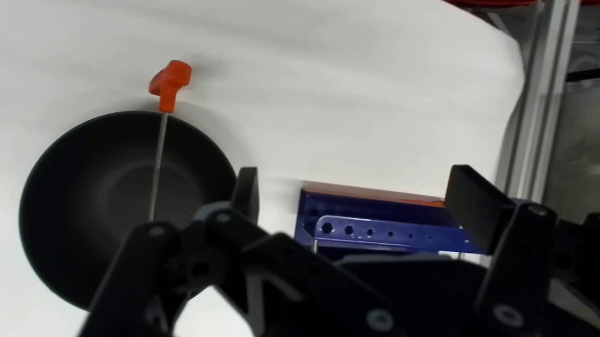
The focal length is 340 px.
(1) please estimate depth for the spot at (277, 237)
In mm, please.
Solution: 93 mm
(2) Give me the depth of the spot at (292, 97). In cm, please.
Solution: 41.0 cm
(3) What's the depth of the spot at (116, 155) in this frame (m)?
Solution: 0.358 m
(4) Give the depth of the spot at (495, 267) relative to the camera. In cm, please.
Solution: 8.3 cm
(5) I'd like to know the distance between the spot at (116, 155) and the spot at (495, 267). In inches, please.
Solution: 14.5 in
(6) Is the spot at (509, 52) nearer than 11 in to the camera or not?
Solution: no
